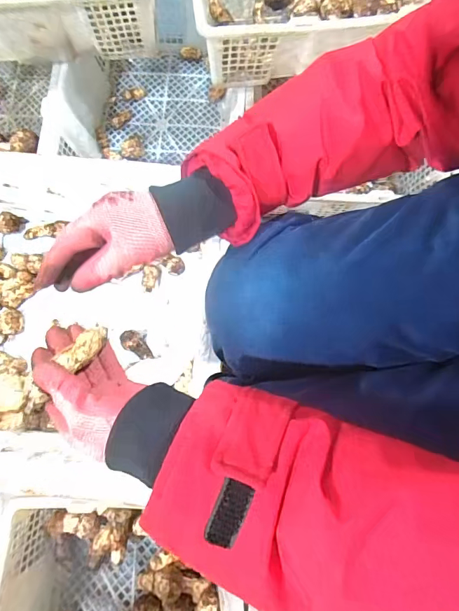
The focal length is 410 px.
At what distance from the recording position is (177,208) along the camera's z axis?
1.119ft

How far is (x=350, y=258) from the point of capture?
0.340m

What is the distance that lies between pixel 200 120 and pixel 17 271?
502mm

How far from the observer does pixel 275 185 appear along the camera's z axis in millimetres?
341

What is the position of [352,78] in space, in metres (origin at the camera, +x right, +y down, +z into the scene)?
(0.102, -0.191, 0.329)

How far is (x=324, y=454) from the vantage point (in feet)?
0.898

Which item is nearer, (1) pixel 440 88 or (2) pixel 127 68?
(1) pixel 440 88

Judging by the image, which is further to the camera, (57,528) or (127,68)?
(127,68)

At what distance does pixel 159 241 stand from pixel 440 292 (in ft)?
0.776

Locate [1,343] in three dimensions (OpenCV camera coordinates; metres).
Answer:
(-0.411, 0.065, 0.714)

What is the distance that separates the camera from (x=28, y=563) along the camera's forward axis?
0.676 metres

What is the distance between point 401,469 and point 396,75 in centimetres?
29.6

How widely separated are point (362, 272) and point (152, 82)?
30.67 inches

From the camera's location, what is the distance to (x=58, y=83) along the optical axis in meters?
0.715

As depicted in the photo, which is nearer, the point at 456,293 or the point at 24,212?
the point at 456,293

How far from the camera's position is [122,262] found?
0.329m

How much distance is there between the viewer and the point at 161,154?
0.858m

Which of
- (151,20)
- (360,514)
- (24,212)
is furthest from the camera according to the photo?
(24,212)

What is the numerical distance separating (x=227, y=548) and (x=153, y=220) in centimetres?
23.2

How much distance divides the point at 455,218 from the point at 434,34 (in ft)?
0.480

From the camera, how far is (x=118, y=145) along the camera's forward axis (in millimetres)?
858

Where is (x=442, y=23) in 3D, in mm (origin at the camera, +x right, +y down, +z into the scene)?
(149, -200, 278)

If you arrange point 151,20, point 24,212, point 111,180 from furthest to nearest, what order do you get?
point 24,212 > point 151,20 > point 111,180
